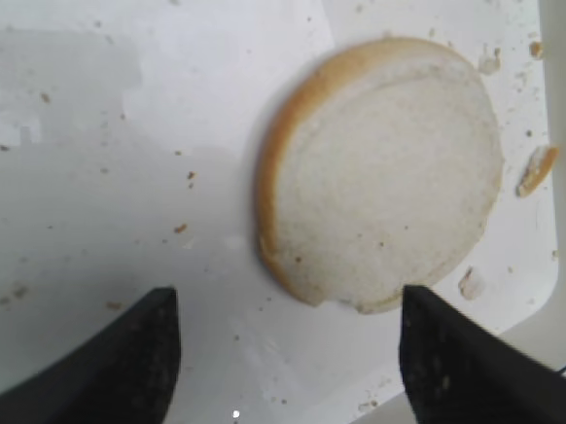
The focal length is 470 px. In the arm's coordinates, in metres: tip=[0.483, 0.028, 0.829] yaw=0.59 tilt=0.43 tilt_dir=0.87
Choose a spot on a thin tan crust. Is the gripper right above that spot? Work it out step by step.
Thin tan crust: pixel (355, 62)
Spot straight below the gripper: (240, 267)
Error right in the image ≈ 0.036 m
Error up in the image ≈ 0.065 m
Image right, in the arm's axes = (cos(yaw), sin(yaw)) = (cos(0.59), sin(0.59)) = (0.831, 0.556)
Image up, in the arm's axes = (-sin(yaw), cos(yaw)) = (-0.556, 0.831)
Move = error right × image right + error up × image up = 0.036 × (0.831, 0.556) + 0.065 × (-0.556, 0.831) = (-0.006, 0.074) m
New position = tip + move = (0.483, 0.028) + (-0.006, 0.074) = (0.477, 0.102) m
Distance to move = √((-0.006)² + 0.074²) = 0.074 m
Lined up (within 0.02 m)? 0.074 ≥ 0.02, so no
